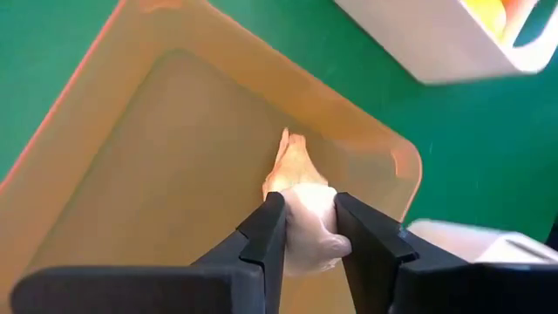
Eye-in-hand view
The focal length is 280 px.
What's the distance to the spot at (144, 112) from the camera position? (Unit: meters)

0.185 m

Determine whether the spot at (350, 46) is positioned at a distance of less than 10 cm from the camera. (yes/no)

no

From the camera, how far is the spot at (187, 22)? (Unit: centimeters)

15.9 cm

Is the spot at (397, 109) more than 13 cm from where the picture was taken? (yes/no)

yes

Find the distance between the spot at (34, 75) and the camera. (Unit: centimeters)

16.9 cm

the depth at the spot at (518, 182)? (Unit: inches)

11.9 in

